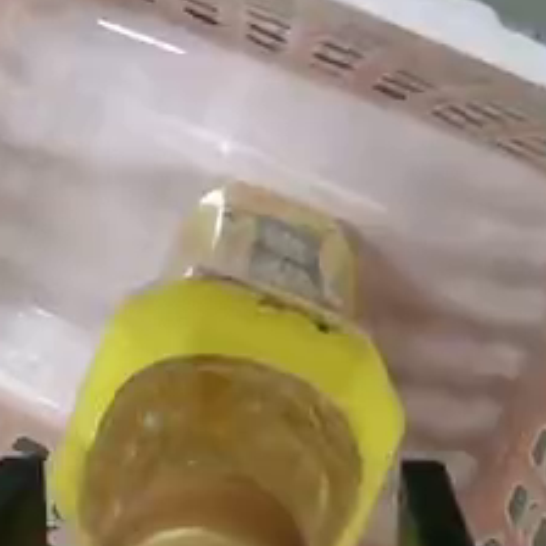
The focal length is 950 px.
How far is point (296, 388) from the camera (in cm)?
17.2
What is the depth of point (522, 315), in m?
0.343
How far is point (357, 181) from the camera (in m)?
0.337
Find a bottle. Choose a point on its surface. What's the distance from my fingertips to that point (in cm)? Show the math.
Where the fingertips would meet: pixel (224, 498), depth ≈ 15.6 cm
Bottle: pixel (225, 457), depth ≈ 14.8 cm
Ahead = object depth − fingertip depth = 14.8 − 15.6 = -0.8 cm
Right of the fingertips ≈ 0.1 cm
Down from the fingertips ≈ -0.9 cm
Straight-line distance = √(ahead² + right² + down²) = √((-0.8)² + 0.1² + (-0.9)²) = 1.2 cm
